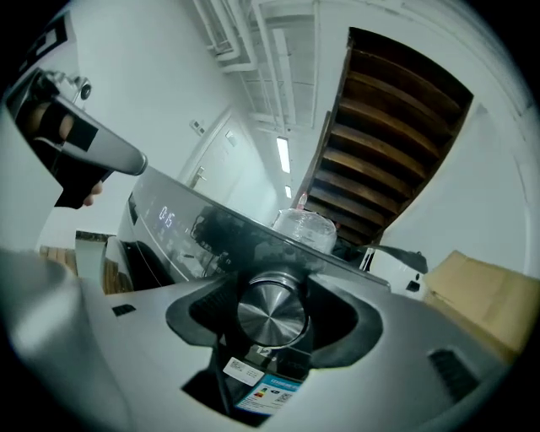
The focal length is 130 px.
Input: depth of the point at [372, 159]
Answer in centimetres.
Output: 107.0 cm.
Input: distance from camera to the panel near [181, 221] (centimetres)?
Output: 14.2 cm.
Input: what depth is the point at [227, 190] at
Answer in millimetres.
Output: 2163 mm.
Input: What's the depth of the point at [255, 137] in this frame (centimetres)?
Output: 216.7 cm.
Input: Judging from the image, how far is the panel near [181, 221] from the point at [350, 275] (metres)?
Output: 0.191 m.
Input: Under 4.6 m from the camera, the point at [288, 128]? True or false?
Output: True.
